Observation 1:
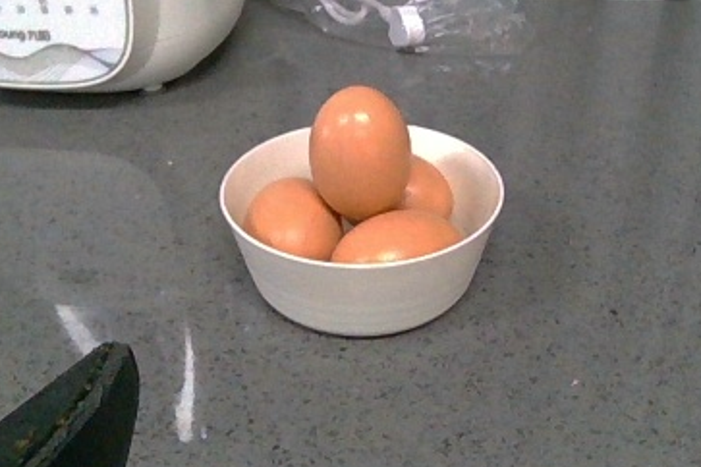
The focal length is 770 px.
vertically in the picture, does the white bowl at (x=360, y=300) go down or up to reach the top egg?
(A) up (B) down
A
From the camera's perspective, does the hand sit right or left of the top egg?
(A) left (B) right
B
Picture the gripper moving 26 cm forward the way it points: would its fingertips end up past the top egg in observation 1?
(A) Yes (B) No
A
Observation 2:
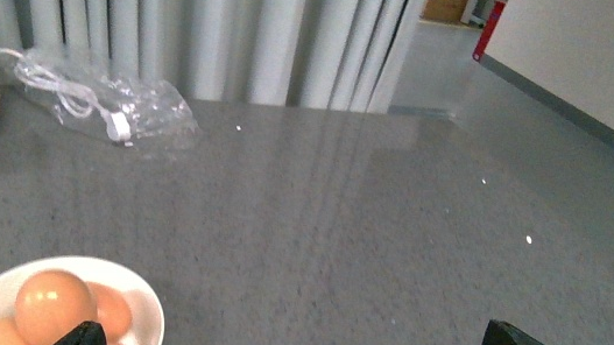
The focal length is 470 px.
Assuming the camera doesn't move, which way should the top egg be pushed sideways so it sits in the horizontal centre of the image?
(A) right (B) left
A
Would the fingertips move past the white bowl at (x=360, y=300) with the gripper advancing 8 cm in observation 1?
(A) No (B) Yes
A
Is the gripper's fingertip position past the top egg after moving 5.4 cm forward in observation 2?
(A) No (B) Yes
A
